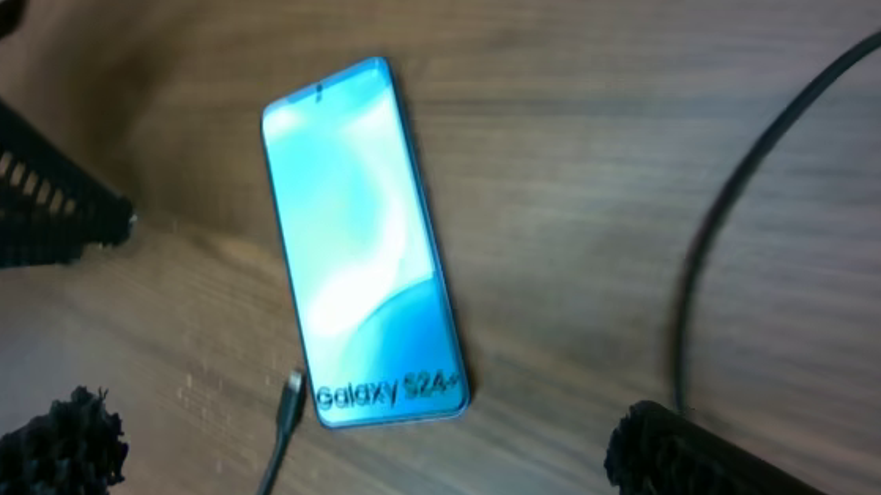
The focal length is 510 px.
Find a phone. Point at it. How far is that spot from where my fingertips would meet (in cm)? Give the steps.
Where the fingertips would meet: pixel (377, 425), depth: about 9.5 cm
Phone: pixel (380, 344), depth: about 22.5 cm
Ahead = object depth - fingertip depth = 22.5 - 9.5 = 13.0 cm
Right of the fingertips: about 0.1 cm
Down from the fingertips: about 1.2 cm
Distance = sqrt(ahead^2 + right^2 + down^2) = sqrt(13.0^2 + 0.1^2 + 1.2^2) = 13.1 cm
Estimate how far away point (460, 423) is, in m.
0.218
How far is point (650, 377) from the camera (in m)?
0.188
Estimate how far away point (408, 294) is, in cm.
22.0
